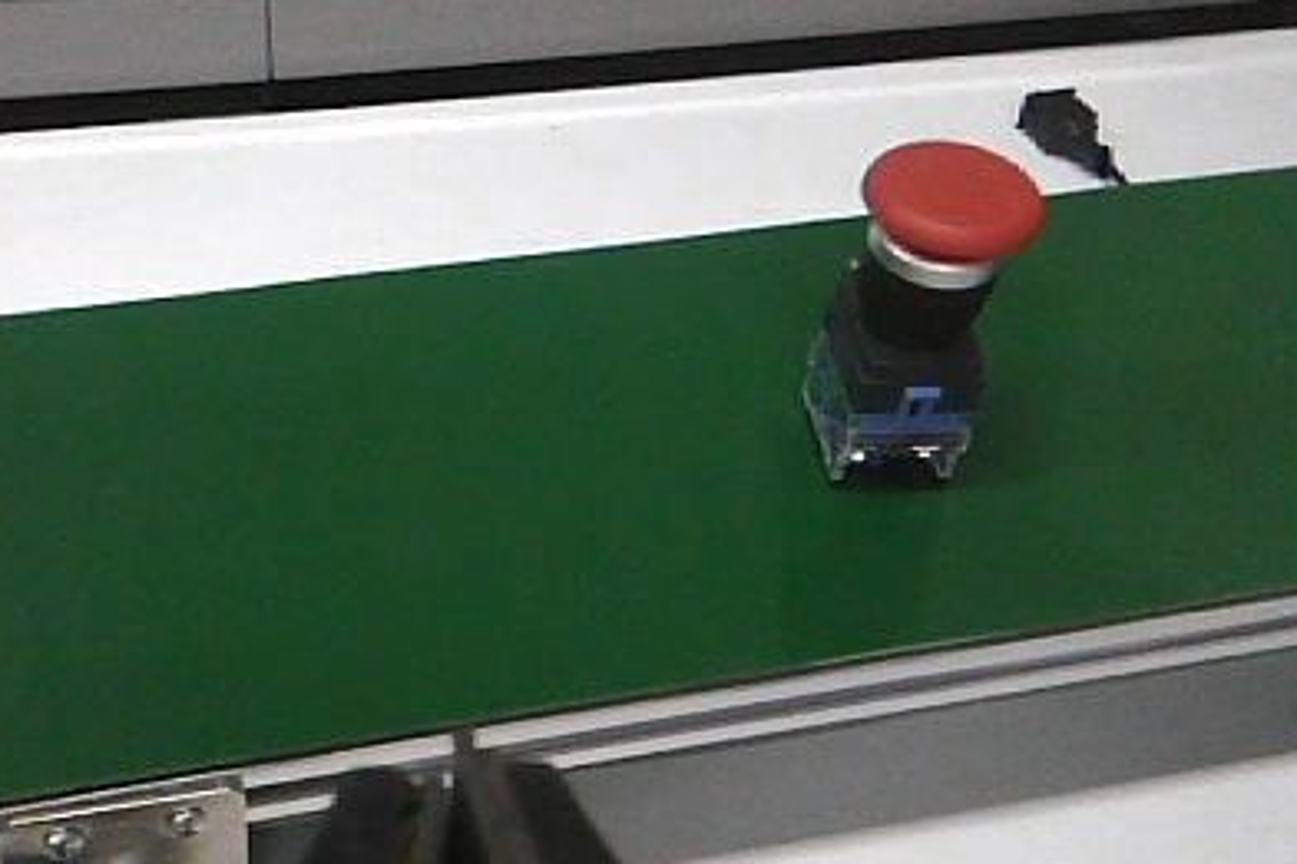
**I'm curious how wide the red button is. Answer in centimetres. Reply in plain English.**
About 3.5 centimetres.

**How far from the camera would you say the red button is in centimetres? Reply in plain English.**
The camera is 33.5 centimetres from the red button.

